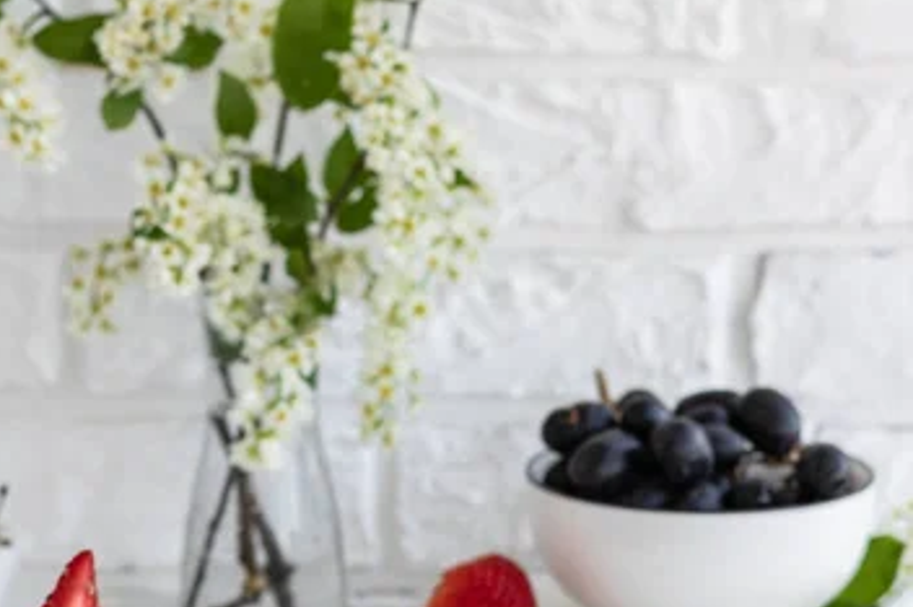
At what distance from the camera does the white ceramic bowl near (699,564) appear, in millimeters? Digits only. 1308
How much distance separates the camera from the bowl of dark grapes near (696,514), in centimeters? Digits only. 130.0
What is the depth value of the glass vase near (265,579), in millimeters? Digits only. 1372
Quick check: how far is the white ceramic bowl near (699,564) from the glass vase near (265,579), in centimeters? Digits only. 16.3
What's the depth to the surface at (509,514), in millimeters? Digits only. 1476
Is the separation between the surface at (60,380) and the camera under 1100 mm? No.
